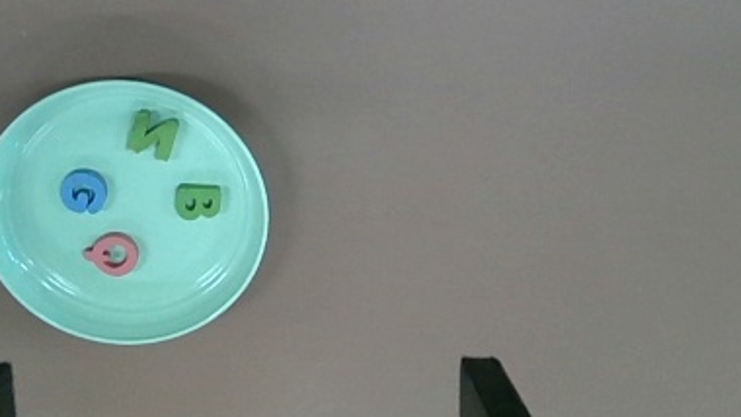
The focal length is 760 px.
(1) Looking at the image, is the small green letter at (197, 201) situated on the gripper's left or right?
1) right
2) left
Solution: 2) left
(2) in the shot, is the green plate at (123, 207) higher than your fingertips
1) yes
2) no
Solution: 1) yes
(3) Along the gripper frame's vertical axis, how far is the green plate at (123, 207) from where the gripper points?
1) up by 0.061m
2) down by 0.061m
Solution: 2) down by 0.061m
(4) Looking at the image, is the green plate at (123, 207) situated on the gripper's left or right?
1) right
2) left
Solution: 2) left
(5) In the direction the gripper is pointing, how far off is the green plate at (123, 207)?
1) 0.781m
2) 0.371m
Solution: 2) 0.371m
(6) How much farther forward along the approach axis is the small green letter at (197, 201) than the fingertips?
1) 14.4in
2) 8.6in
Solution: 1) 14.4in
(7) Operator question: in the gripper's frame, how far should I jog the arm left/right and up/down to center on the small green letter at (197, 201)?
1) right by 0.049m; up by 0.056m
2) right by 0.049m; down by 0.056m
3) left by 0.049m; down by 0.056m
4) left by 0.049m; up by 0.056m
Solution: 3) left by 0.049m; down by 0.056m
